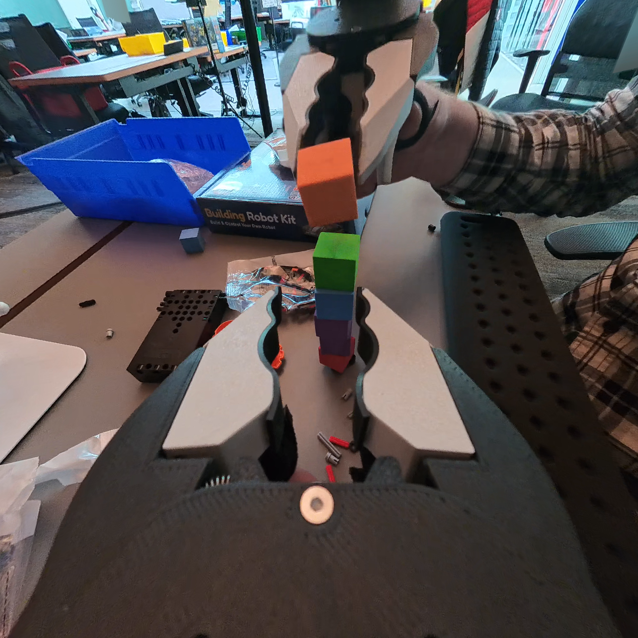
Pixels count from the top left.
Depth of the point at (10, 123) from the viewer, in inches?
approximately 103.9 in
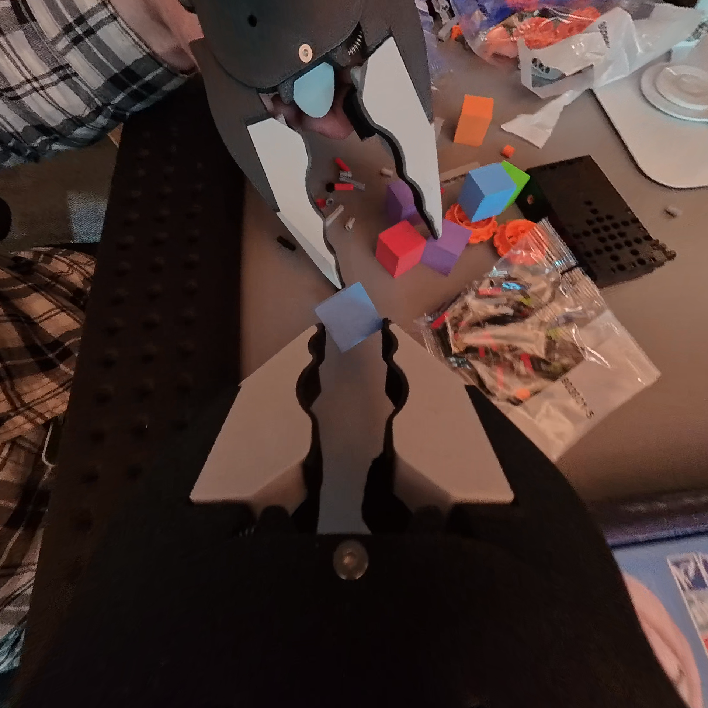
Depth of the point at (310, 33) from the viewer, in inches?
approximately 5.1 in
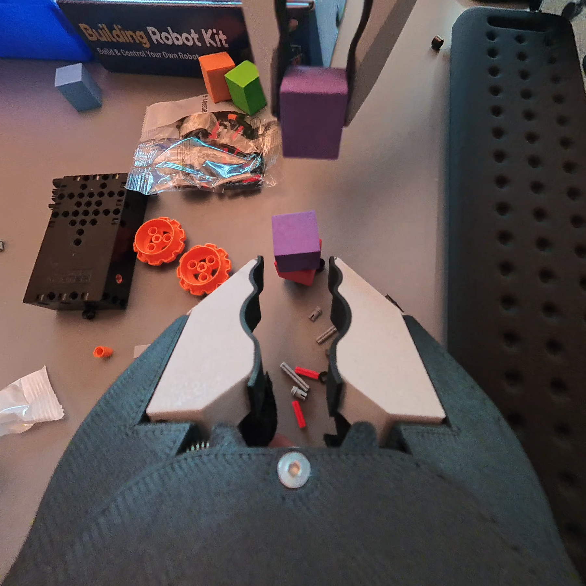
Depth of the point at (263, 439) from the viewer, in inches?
approximately 6.4 in
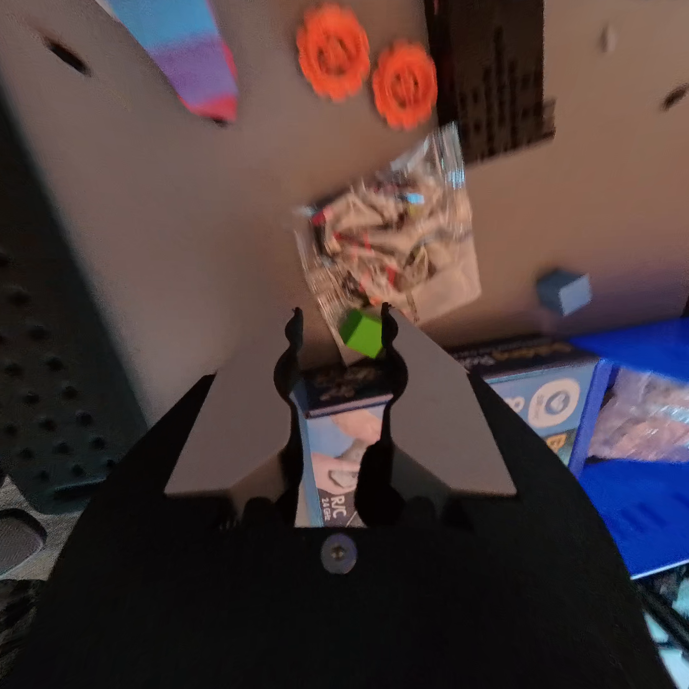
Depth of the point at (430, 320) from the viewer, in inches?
approximately 10.2 in
